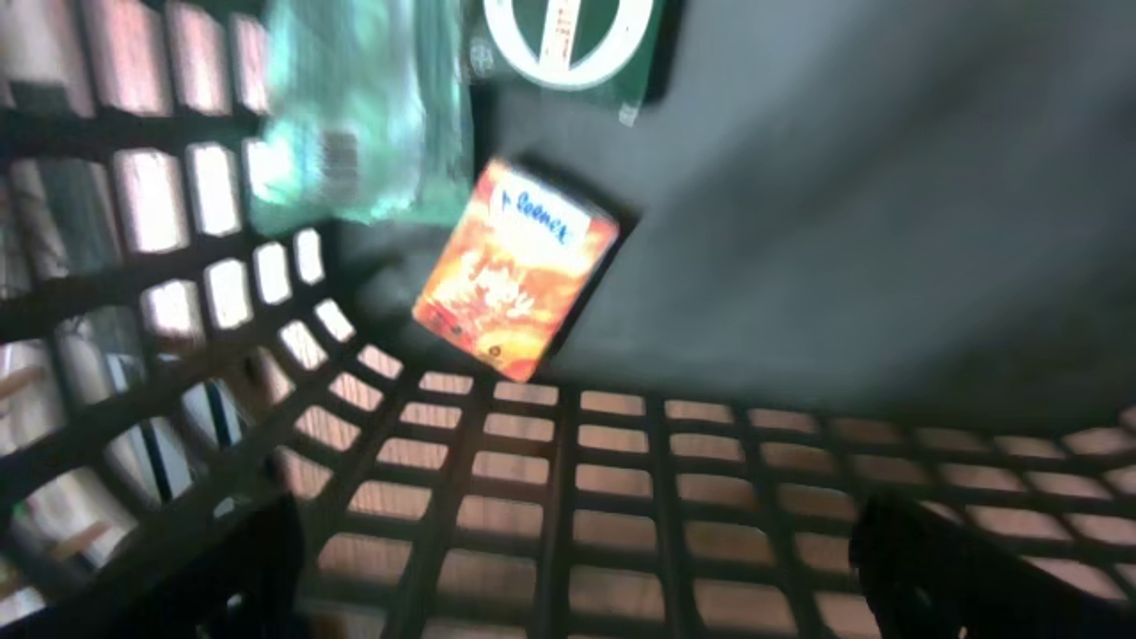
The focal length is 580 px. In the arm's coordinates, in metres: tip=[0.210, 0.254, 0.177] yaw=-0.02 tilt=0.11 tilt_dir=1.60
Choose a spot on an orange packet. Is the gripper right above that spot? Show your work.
Orange packet: at (517, 268)
Spot straight below the gripper: (572, 291)
Gap right in the image ≈ -0.020 m
Gap up in the image ≈ 0.008 m
Image right, in the arm's axes = (cos(yaw), sin(yaw)) = (cos(-0.02), sin(-0.02)) = (1.000, -0.020)
Image up, in the arm's axes = (-sin(yaw), cos(yaw)) = (0.020, 1.000)
Move = gap right · image right + gap up · image up = -0.020 · (1.000, -0.020) + 0.008 · (0.020, 1.000) = (-0.020, 0.008) m
Target = tip + move = (0.210, 0.254) + (-0.020, 0.008) = (0.190, 0.262) m
Distance to move = √((-0.020)² + 0.008²) = 0.022 m
Lined up (within 0.02 m)? 0.022 ≥ 0.02, so no
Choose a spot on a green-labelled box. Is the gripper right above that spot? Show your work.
Green-labelled box: at (574, 36)
Spot straight below the gripper: (572, 291)
Gap right in the image ≈ -0.001 m
Gap up in the image ≈ 0.088 m
Image right, in the arm's axes = (cos(yaw), sin(yaw)) = (cos(-0.02), sin(-0.02)) = (1.000, -0.020)
Image up, in the arm's axes = (-sin(yaw), cos(yaw)) = (0.020, 1.000)
Move = gap right · image right + gap up · image up = -0.001 · (1.000, -0.020) + 0.088 · (0.020, 1.000) = (0.001, 0.088) m
Target = tip + move = (0.210, 0.254) + (0.001, 0.088) = (0.211, 0.342) m
Distance to move = √(0.001² + 0.088²) = 0.088 m
Lined up (within 0.02 m)? 0.088 ≥ 0.02, so no
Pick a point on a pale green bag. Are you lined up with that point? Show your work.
Pale green bag: at (357, 123)
Spot straight below the gripper: (572, 291)
Gap right in the image ≈ -0.070 m
Gap up in the image ≈ 0.060 m
Image right, in the arm's axes = (cos(yaw), sin(yaw)) = (cos(-0.02), sin(-0.02)) = (1.000, -0.020)
Image up, in the arm's axes = (-sin(yaw), cos(yaw)) = (0.020, 1.000)
Move = gap right · image right + gap up · image up = -0.070 · (1.000, -0.020) + 0.060 · (0.020, 1.000) = (-0.069, 0.061) m
Target = tip + move = (0.210, 0.254) + (-0.069, 0.061) = (0.141, 0.315) m
Distance to move = √((-0.069)² + 0.061²) = 0.092 m
Lined up (within 0.02 m)? 0.092 ≥ 0.02, so no
